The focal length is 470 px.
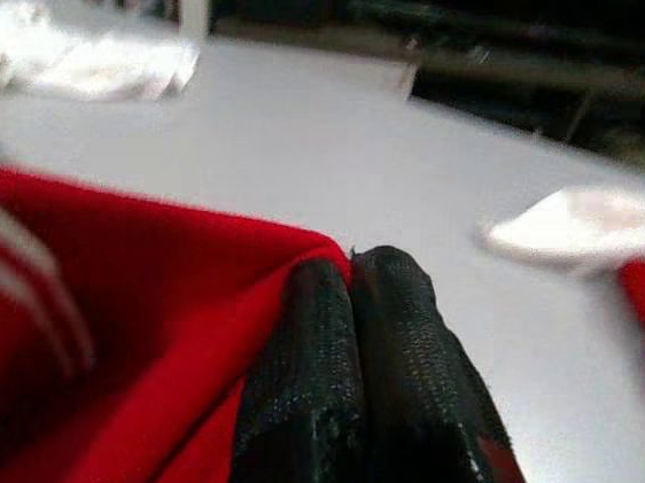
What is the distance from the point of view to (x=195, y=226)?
0.340ft

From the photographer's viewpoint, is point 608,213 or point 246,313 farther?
point 608,213

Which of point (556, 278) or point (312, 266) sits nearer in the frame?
point (312, 266)

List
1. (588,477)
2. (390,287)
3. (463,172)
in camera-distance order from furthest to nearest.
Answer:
1. (463,172)
2. (588,477)
3. (390,287)

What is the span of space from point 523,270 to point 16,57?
52.8cm

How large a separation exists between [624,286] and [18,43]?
0.611m

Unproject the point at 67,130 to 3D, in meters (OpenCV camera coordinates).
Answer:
(-0.237, -0.103, 0.419)

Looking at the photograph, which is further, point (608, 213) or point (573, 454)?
point (608, 213)

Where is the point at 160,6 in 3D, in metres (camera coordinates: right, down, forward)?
(-0.429, -0.620, 1.188)

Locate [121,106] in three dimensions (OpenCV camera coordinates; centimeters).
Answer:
(-21.3, -14.3, 48.0)

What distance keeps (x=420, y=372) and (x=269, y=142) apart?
425 mm

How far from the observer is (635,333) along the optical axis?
321mm

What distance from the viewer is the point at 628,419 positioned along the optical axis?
10.29 inches

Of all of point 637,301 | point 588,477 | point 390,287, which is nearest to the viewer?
point 390,287

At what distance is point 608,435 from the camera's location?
251mm

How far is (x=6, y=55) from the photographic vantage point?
0.461 metres

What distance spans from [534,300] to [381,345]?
300 millimetres

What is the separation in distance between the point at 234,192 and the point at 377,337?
0.326 meters

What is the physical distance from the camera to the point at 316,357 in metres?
0.062

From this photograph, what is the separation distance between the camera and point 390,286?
0.256ft

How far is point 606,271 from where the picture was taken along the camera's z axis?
1.194 ft

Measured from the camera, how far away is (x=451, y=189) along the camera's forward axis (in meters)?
0.445
